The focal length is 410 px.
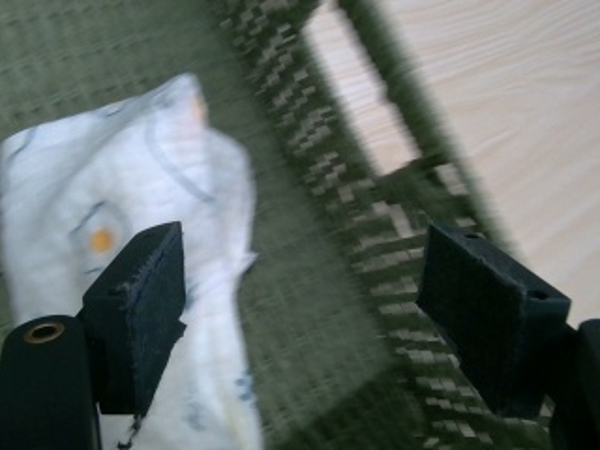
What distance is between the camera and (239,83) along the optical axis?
250 mm

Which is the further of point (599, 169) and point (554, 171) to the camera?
point (599, 169)

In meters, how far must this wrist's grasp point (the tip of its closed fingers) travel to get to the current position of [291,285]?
0.124

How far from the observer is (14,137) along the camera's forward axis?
17.5 centimetres

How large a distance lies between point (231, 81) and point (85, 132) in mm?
101

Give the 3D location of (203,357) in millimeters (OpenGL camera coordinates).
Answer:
(-44, -60, -180)

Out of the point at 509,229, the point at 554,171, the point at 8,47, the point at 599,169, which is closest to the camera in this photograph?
the point at 8,47

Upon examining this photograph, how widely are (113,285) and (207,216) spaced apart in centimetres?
11.7

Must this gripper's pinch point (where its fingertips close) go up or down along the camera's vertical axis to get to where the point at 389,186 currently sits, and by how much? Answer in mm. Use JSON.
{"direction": "up", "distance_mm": 25}

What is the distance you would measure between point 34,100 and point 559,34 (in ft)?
1.536

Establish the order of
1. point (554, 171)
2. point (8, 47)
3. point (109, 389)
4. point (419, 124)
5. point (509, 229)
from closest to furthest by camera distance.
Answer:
point (109, 389)
point (419, 124)
point (8, 47)
point (509, 229)
point (554, 171)

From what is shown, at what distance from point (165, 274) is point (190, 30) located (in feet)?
0.688

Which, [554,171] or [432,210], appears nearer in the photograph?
[432,210]

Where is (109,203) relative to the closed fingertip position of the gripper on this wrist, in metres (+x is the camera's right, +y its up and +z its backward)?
(-0.077, 0.016, -0.044)

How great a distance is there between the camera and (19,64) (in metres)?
0.203

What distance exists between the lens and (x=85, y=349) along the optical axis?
0.060 metres

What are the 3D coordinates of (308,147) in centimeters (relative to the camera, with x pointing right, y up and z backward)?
(0.4, 4.4, -23.1)

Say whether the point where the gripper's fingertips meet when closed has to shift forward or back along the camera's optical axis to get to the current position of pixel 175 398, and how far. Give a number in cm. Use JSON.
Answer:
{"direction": "forward", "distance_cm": 5.1}

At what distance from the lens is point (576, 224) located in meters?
0.359

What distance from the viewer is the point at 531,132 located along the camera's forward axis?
1.196ft

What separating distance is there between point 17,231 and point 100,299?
0.135m

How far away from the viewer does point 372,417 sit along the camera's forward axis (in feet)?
0.771

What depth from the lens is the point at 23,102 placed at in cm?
20.0

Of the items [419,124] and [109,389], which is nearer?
[109,389]

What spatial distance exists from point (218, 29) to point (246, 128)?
0.069m

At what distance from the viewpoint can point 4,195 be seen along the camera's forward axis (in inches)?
6.70

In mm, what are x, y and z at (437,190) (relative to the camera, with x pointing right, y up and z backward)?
(54, 14, -165)
